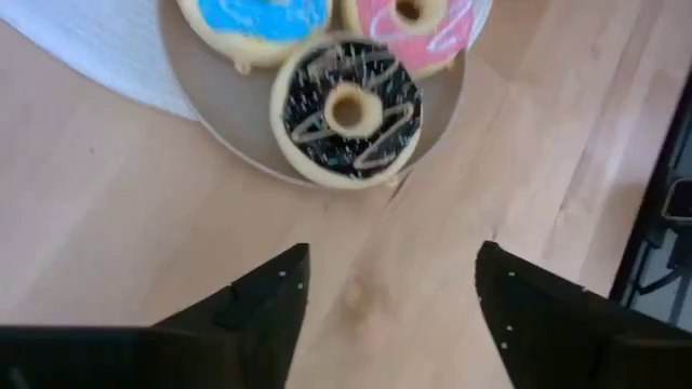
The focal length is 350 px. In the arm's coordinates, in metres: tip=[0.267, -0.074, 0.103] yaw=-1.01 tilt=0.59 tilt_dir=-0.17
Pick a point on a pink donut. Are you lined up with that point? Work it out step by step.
Pink donut: pixel (426, 49)
Going straight down, the gripper lands at: (291, 243)
Error right in the image ≈ 0.069 m
Error up in the image ≈ 0.115 m
Image right, in the arm's axes = (cos(yaw), sin(yaw)) = (cos(-1.01), sin(-1.01)) = (0.532, -0.847)
Image up, in the arm's axes = (-sin(yaw), cos(yaw)) = (0.847, 0.532)
Move = error right × image right + error up × image up = 0.069 × (0.532, -0.847) + 0.115 × (0.847, 0.532) = (0.134, 0.003) m
New position = tip + move = (0.267, -0.074) + (0.134, 0.003) = (0.401, -0.071) m
Distance to move = √(0.134² + 0.003²) = 0.134 m
Lined up (within 0.02 m)? 0.134 ≥ 0.02, so no
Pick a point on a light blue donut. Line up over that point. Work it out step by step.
Light blue donut: pixel (279, 21)
Going straight down, the gripper lands at: (291, 243)
Error right in the image ≈ -0.018 m
Error up in the image ≈ 0.115 m
Image right, in the arm's axes = (cos(yaw), sin(yaw)) = (cos(-1.01), sin(-1.01)) = (0.532, -0.847)
Image up, in the arm's axes = (-sin(yaw), cos(yaw)) = (0.847, 0.532)
Move = error right × image right + error up × image up = -0.018 × (0.532, -0.847) + 0.115 × (0.847, 0.532) = (0.088, 0.076) m
New position = tip + move = (0.267, -0.074) + (0.088, 0.076) = (0.355, 0.002) m
Distance to move = √(0.088² + 0.076²) = 0.116 m
Lined up before moving (within 0.02 m)? 0.116 ≥ 0.02, so no
